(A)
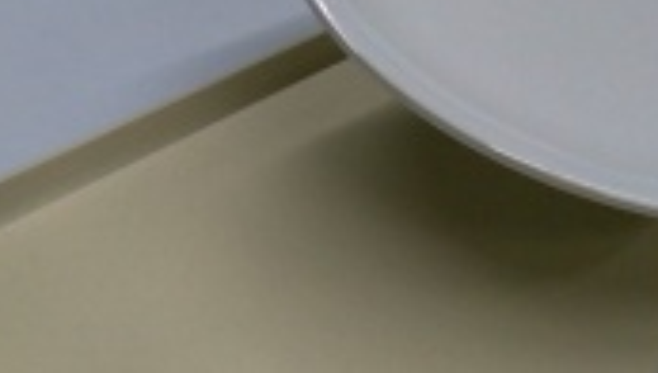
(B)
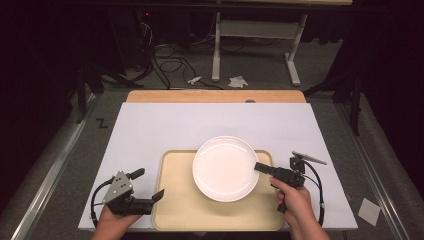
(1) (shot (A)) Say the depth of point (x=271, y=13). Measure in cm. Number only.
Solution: 38.6
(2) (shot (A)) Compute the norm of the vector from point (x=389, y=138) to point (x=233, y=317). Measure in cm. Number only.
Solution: 10.7
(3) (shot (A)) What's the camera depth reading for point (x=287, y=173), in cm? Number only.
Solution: 28.5
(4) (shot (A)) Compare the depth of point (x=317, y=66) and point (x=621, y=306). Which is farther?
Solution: point (x=317, y=66)
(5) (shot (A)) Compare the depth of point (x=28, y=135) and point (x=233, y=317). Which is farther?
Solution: point (x=28, y=135)
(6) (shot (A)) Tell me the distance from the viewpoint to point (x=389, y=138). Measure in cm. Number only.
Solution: 31.0
